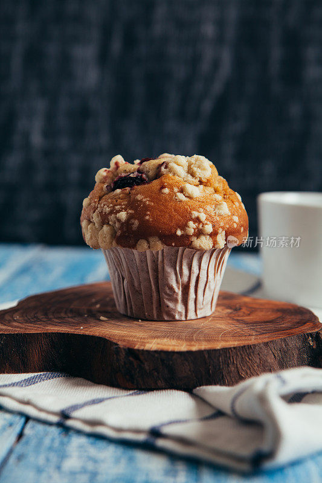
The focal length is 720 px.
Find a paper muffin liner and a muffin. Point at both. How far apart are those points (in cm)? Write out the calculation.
Paper muffin liner: at (166, 282), depth ≈ 36.5 cm
Muffin: at (164, 233), depth ≈ 34.5 cm
Difference across the image ≈ 2.5 cm
Depth difference = 36.5 - 34.5 = 2.0 cm
Total distance = √(difference across the image² + depth difference²) = √(2.5² + 2.0²) = 3.2 cm
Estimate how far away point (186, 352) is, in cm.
32.2
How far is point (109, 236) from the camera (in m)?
0.355
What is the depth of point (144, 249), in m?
0.348
